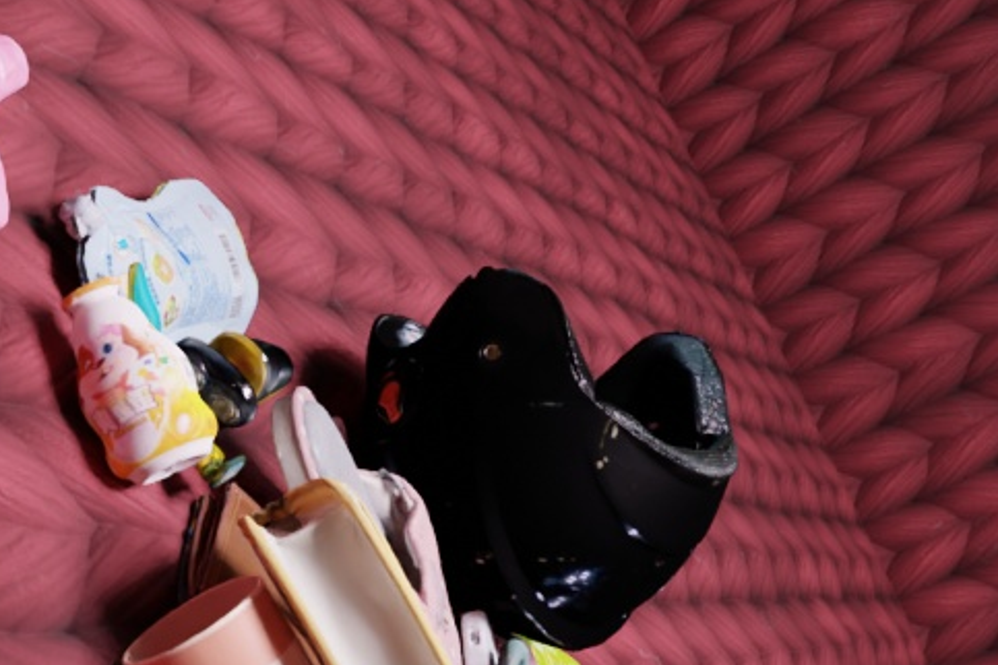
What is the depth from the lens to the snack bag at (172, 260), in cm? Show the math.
Edge pixels: (78, 274), (256, 274)
Actual size parallel to the image plane ≈ 10.7 cm
Size in the image = 256 - 78 = 178 px
Focal length ≈ 1900 px
Depth = focal length × actual size / size in the image = 1900 × 10.7 / 178 = 114.2 cm
